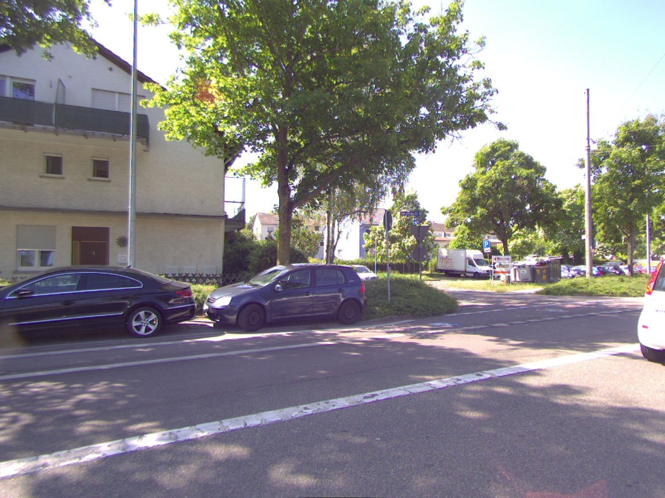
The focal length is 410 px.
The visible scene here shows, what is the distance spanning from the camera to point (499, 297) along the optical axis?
17.1 meters

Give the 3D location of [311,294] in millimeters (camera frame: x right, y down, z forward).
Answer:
(-487, 1070, 9899)

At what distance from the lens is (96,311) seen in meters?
7.96

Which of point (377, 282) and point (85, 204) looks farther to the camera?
point (85, 204)

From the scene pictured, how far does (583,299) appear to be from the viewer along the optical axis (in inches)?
615

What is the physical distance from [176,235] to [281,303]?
32.9 ft

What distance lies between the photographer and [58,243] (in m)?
16.3

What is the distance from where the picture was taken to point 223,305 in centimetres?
914

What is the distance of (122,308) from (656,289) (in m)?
9.05

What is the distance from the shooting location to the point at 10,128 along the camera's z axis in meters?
15.0

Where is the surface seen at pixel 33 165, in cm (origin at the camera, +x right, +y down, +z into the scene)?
(-1148, -307, 1598)

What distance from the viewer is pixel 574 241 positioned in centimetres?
5853

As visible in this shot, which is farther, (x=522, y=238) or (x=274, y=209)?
(x=522, y=238)

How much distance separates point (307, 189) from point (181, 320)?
22.9 feet

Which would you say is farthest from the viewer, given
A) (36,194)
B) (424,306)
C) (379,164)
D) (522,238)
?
(522,238)

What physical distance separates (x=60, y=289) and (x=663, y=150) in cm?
2877

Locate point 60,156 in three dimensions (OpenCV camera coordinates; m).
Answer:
(-10.65, -3.49, 16.31)

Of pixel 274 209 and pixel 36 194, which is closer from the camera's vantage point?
pixel 274 209

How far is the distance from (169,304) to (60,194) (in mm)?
11060

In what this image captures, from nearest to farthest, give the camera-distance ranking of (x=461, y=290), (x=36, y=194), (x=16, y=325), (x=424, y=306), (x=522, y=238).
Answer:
(x=16, y=325), (x=424, y=306), (x=36, y=194), (x=461, y=290), (x=522, y=238)

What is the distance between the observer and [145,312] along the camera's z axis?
8.45m

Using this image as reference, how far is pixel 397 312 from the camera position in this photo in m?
11.6

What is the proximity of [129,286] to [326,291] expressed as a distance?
4.39 meters
